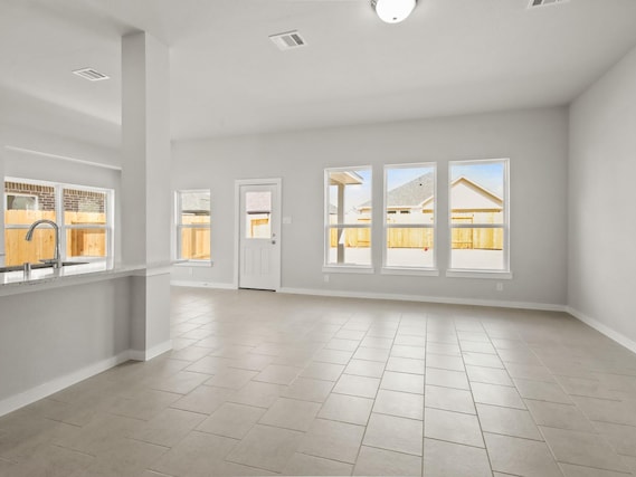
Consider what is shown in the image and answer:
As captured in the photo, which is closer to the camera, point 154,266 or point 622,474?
point 622,474

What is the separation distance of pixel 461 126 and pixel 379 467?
497 cm

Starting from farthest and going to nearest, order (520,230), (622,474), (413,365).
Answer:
1. (520,230)
2. (413,365)
3. (622,474)

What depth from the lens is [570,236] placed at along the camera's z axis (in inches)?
185

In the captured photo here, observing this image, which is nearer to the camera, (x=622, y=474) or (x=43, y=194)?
(x=622, y=474)

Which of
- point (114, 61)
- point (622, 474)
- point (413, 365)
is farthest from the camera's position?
point (114, 61)

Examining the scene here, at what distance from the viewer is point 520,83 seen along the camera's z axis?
4037mm

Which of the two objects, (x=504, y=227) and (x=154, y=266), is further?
(x=504, y=227)

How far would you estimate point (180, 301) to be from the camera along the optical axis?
5574 millimetres

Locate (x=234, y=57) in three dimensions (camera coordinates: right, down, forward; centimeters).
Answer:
(-86, -188, 358)

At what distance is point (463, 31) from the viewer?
2993 mm

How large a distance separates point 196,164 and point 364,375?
225 inches

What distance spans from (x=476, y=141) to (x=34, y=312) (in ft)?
18.2

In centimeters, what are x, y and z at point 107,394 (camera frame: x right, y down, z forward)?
(-148, 110, 246)

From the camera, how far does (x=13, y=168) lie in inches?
219

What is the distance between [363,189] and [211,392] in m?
4.24

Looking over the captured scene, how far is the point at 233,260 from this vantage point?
6.65 metres

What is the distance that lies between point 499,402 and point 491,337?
1500mm

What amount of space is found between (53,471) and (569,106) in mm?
6435

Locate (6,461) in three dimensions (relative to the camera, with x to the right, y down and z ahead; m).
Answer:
(-1.54, 1.11, 1.75)

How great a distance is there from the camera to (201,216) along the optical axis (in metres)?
7.02

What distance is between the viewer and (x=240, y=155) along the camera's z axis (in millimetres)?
6594

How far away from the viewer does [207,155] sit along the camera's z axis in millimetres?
6868
